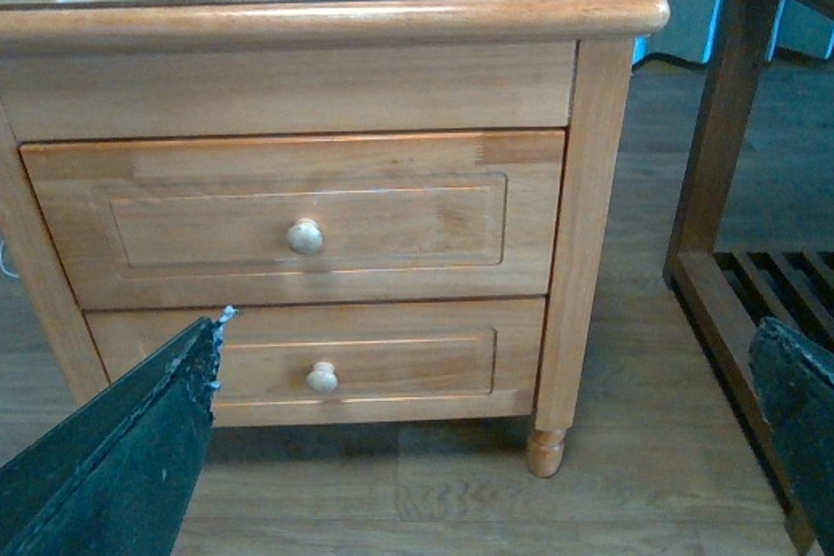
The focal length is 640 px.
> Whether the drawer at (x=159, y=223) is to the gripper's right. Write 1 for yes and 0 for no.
0
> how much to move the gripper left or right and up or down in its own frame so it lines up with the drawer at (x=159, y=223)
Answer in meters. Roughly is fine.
0.20 meters to the left; 0.18 meters down
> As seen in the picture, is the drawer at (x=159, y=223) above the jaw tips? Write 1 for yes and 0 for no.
1
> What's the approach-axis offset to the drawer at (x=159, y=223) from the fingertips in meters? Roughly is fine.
0.31 meters
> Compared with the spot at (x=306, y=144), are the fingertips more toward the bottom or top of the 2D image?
bottom
